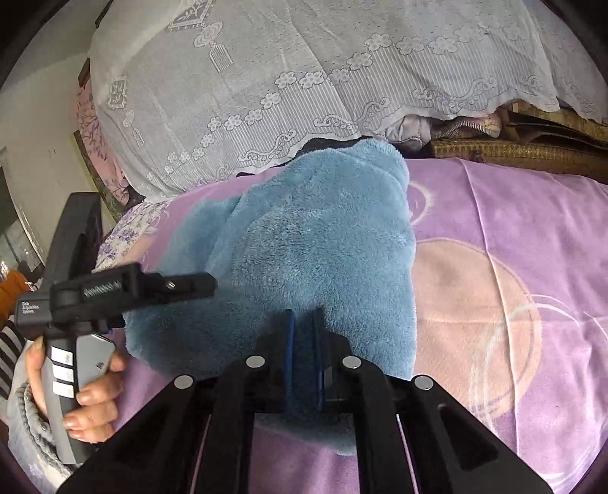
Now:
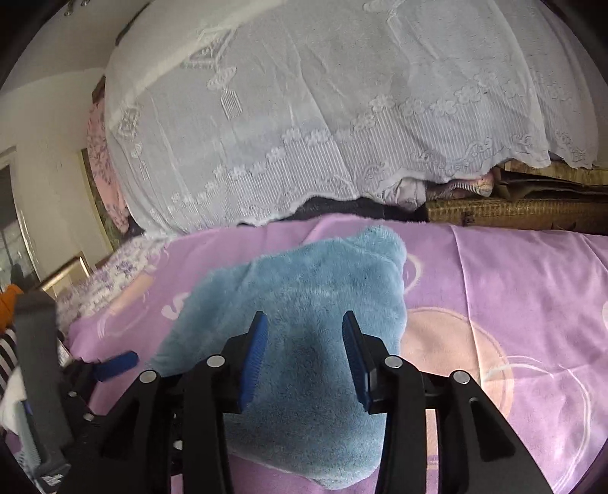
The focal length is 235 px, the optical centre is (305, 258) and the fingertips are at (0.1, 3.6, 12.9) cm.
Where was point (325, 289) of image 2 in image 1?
[316, 208]
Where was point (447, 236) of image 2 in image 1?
[457, 168]
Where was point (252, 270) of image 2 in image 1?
[242, 200]
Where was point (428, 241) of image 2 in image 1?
[436, 172]
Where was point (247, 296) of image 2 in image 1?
[236, 229]
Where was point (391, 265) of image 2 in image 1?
[395, 184]
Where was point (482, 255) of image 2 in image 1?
[496, 186]
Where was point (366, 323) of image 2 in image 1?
[370, 248]
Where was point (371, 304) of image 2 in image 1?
[375, 224]
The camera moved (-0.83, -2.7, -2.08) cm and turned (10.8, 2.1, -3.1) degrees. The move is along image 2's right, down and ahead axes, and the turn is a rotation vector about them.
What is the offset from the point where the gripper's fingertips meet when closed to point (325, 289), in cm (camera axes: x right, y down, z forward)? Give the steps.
Same point in image 1: (316, 208)
Lens distortion: small
With the camera's turn undone = (316, 208) rotated by (-10.8, -2.1, 3.1) degrees = (309, 253)
Parallax in y = 253 - 289 = -36 px
Pixels from centre = 253 - 258 = -5 px
Depth = (focal length × move down - pixels from centre × move ahead) / parallax = (235 × (-2.7) - (-5) × (-2.08)) / (-36) = (-634.5 - 10.4) / (-36) = -644.9 / (-36) = 17.9 cm
Right of the camera = (x - centre x) × depth / focal length = (325 - 305) × 17.9 / 235 = 1.5 cm
Down from the camera = (y - centre y) × depth / focal length = (289 - 258) × 17.9 / 235 = 2.4 cm
Offset = (right, down, depth) - fingertips = (1.5, 2.4, 17.9) - (0.1, 3.6, 12.9) = (1.4, -1.2, 5.0) cm
Between the fingers? no
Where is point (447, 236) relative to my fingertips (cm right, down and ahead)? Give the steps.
Same point in image 1: (457, 168)
Lens distortion: too large to triangulate
Depth by eye ≈ 27.7 cm
Right of the camera ≈ 19.4 cm
Down from the camera ≈ -2.9 cm
Offset = (right, down, depth) - fingertips = (19.4, -2.9, 27.7) - (0.1, 3.6, 12.9) = (19.3, -6.5, 14.8) cm
Between the fingers? no
